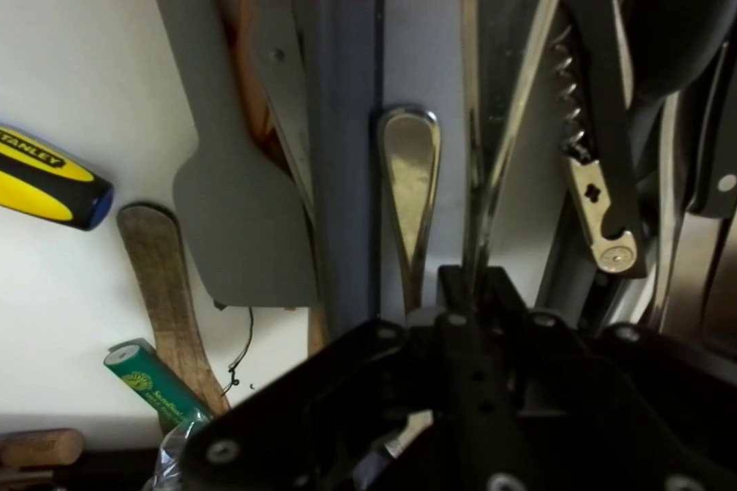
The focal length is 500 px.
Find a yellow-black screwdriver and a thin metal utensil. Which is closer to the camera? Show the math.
Yellow-black screwdriver: at (20, 170), depth ~ 19.3 cm
Thin metal utensil: at (481, 228), depth ~ 15.6 cm
Depths: 15.6 < 19.3
Answer: thin metal utensil
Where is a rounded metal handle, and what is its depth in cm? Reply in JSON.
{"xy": [410, 154], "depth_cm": 19.5}
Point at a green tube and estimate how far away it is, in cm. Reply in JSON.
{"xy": [156, 385], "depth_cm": 28.9}
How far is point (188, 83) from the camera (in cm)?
18.0
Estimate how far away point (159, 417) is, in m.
0.325
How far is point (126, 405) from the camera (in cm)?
32.9
